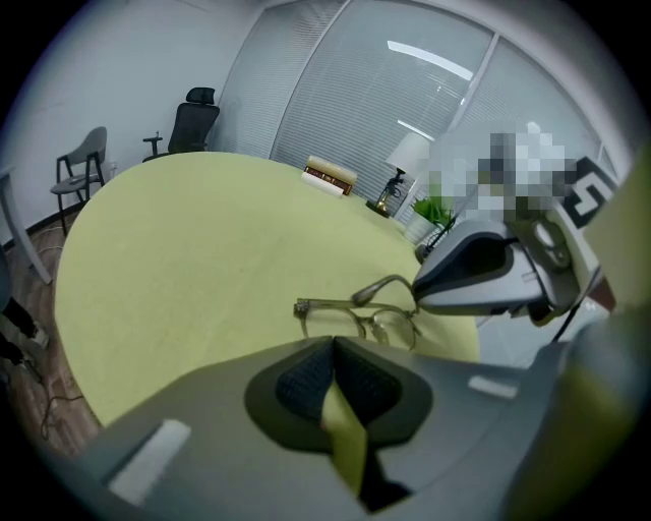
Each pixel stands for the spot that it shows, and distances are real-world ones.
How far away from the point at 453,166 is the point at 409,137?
15.93 inches

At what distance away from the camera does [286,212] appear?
268 mm

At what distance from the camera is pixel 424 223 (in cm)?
46.7

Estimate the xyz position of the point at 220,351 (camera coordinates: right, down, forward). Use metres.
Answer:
(-0.071, 0.061, 0.079)

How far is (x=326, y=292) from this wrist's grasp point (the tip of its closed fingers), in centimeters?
5.4

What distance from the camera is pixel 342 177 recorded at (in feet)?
2.00

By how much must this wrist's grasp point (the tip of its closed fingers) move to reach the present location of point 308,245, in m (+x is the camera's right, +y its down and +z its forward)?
(-0.037, -0.072, 0.103)

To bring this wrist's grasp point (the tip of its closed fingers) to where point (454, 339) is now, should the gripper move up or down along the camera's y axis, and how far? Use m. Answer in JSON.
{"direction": "down", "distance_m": 0.074}

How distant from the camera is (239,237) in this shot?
0.17 m

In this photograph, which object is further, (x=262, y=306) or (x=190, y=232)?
(x=190, y=232)

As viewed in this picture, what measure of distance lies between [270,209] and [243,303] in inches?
7.55

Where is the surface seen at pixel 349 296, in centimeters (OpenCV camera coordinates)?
(2.3, 4.2, 16.9)

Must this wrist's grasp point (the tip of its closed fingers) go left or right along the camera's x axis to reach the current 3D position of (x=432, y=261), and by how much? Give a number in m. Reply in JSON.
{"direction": "right", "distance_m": 0.089}

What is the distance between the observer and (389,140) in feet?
2.40

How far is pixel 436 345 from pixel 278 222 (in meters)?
0.29

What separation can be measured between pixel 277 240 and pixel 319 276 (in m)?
0.07

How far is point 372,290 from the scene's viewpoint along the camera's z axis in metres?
0.19

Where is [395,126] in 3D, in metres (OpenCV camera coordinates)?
(0.382, -0.770, 0.683)

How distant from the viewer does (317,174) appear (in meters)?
0.62

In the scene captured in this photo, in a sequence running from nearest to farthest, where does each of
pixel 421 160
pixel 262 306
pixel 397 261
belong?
pixel 262 306 → pixel 397 261 → pixel 421 160

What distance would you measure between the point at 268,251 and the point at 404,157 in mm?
651

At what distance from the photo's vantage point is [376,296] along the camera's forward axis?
0.19 metres

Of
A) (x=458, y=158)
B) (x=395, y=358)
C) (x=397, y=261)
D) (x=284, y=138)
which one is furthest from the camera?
(x=284, y=138)

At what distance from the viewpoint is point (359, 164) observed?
2.807 ft

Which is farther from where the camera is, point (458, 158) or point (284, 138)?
point (284, 138)

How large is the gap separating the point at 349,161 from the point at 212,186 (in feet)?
2.86

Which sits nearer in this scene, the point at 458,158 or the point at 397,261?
the point at 397,261
